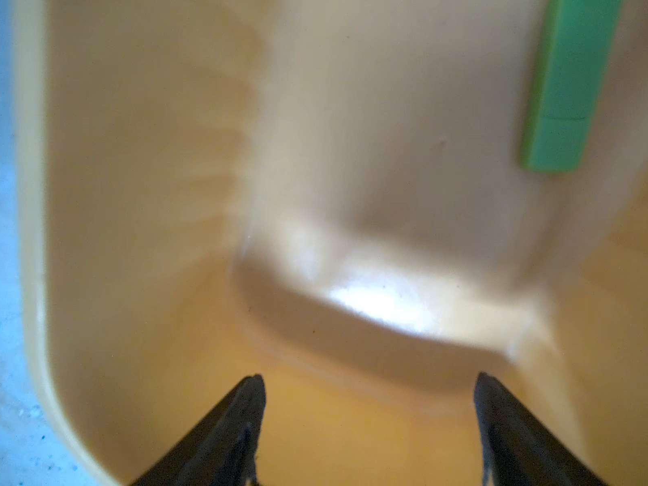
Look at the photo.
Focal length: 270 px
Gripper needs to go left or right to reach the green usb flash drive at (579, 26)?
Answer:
For the green usb flash drive at (579, 26), it's right.
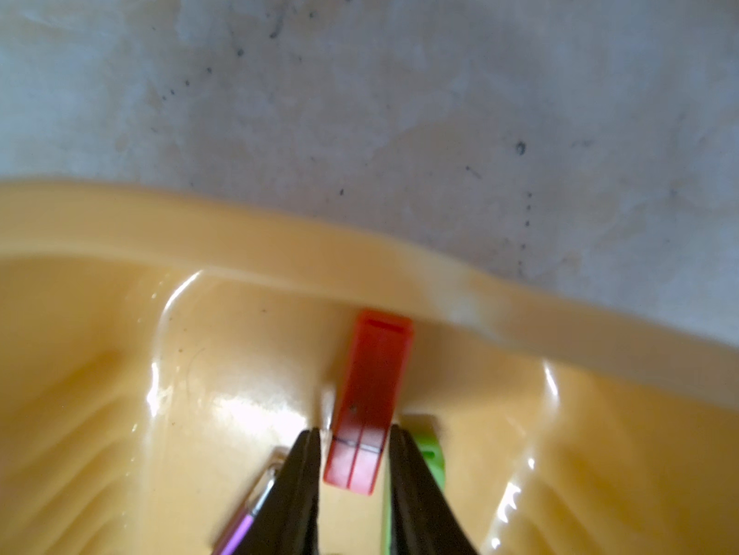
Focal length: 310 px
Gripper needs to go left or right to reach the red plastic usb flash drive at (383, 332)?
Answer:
For the red plastic usb flash drive at (383, 332), it's right.
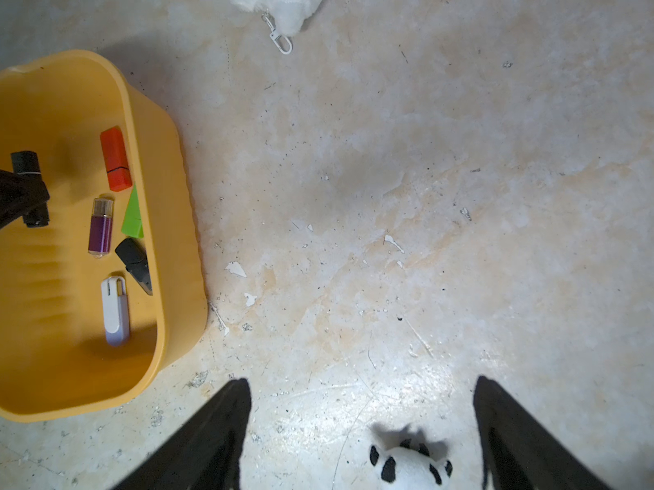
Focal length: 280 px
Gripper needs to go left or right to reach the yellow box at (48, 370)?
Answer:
For the yellow box at (48, 370), it's left.
